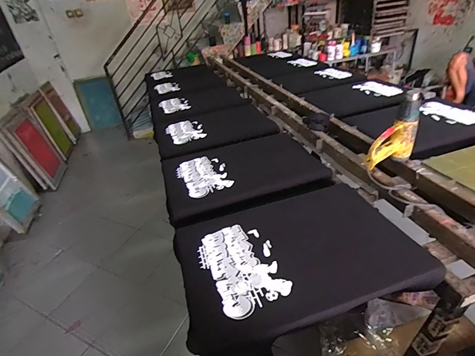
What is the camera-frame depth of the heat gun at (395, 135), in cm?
98.2
